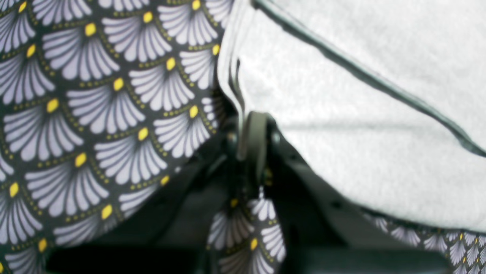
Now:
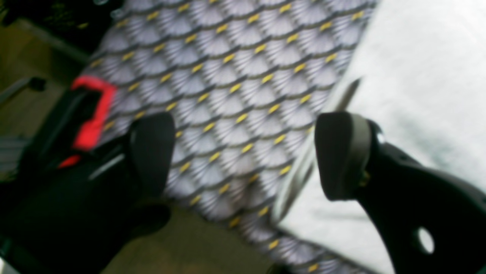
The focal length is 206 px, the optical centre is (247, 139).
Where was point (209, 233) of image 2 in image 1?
out of view
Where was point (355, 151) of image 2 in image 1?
moved
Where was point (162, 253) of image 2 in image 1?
out of view
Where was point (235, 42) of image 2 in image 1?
out of view
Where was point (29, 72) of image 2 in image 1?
out of view
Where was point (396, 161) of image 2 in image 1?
on the gripper
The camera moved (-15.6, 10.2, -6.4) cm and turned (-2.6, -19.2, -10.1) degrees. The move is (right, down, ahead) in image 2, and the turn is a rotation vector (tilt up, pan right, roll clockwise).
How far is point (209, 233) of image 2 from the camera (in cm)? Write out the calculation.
Match in image 1: out of view, so can't triangulate
Depth ≈ 92.2 cm
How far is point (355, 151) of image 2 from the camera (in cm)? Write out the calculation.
Match in image 1: it moved, so can't triangulate
Depth ≈ 6.9 cm
